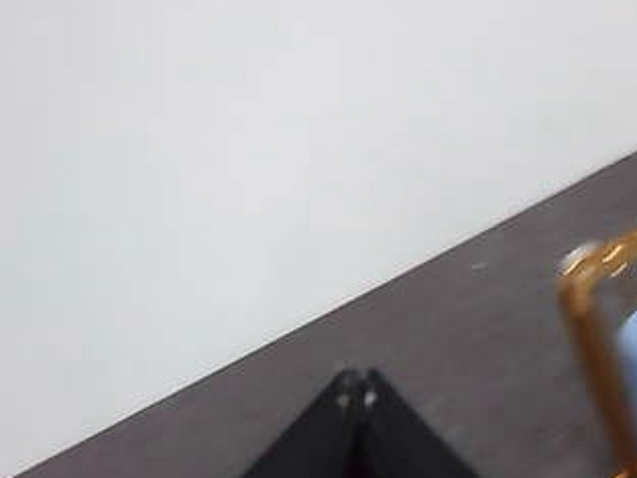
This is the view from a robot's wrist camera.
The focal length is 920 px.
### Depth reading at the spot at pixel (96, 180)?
0.734m.

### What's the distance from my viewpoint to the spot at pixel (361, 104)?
0.777m.

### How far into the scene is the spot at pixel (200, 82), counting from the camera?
0.736m.

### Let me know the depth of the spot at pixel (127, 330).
0.771m.

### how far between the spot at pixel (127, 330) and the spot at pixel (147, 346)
0.023m.

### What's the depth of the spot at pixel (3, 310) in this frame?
0.738m.

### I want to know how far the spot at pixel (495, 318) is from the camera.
0.700m.

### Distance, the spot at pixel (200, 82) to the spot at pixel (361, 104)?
0.137m.

